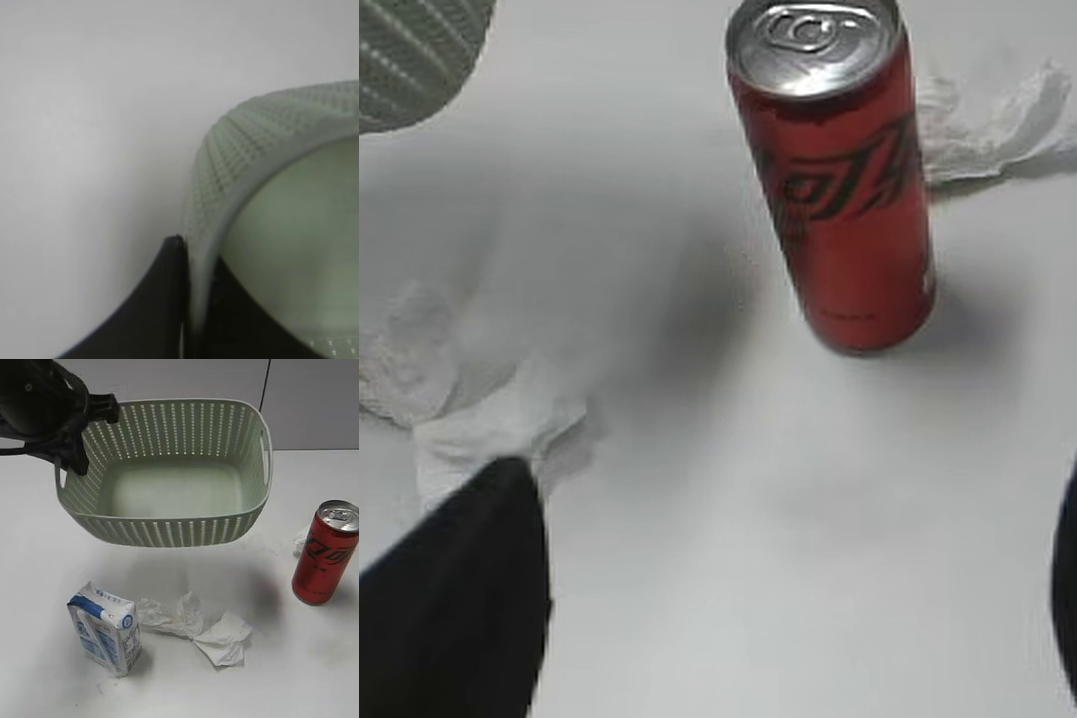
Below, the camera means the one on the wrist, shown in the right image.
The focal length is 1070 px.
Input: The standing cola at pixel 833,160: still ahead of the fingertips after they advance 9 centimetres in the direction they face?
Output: yes
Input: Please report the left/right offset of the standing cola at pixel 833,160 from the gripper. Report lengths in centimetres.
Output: right: 1.3 centimetres
